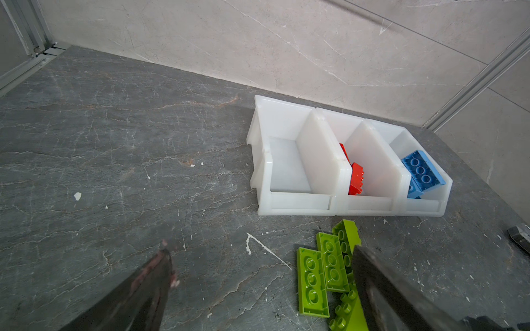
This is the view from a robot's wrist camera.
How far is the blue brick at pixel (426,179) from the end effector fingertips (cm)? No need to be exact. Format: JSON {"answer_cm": 37}
